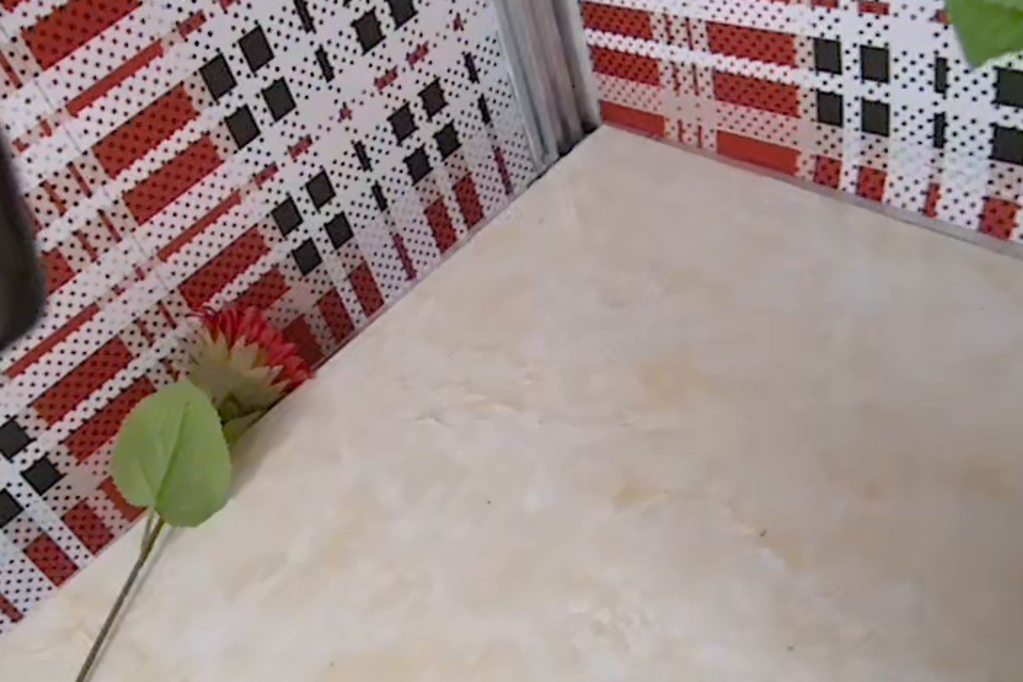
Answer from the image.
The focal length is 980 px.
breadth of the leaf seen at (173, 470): 7 centimetres
